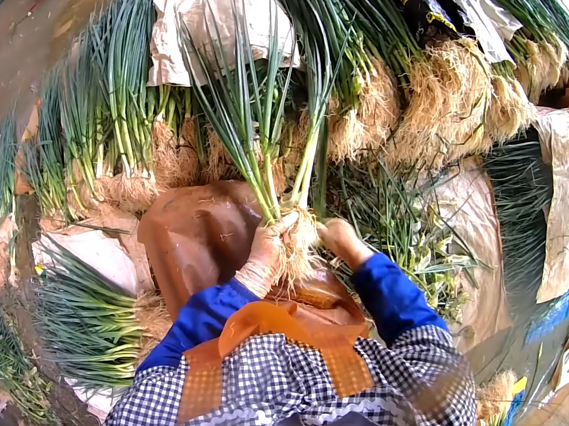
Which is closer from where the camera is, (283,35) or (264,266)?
(264,266)

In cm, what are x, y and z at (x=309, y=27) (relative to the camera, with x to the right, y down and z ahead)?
(7.9, -45.7, 55.0)

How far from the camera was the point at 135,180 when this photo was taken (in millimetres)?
560

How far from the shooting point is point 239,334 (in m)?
0.33

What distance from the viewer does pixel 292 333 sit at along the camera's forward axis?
0.35 meters

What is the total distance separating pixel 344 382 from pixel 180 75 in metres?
0.63

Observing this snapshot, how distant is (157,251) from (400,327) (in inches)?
19.08

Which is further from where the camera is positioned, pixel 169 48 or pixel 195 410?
pixel 169 48

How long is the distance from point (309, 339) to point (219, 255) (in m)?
0.28

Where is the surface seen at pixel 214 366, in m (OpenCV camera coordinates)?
(-0.075, 0.176, 0.264)

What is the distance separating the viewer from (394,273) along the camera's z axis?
0.47m

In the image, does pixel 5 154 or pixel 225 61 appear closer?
pixel 225 61

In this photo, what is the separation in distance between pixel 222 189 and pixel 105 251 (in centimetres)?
61.7

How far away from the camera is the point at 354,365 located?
0.839ft

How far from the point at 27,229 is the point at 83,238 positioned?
0.60 meters

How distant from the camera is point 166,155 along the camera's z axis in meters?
0.57

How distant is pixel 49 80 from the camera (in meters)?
0.85

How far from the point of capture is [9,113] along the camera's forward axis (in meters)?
1.00

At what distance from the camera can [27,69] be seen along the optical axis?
1.02 meters

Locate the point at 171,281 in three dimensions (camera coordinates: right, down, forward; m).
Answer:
(-0.219, 0.137, 0.482)

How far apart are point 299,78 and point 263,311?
506 millimetres

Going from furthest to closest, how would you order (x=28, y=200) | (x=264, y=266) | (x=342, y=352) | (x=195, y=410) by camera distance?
(x=28, y=200)
(x=264, y=266)
(x=342, y=352)
(x=195, y=410)

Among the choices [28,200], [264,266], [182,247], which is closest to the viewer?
[264,266]
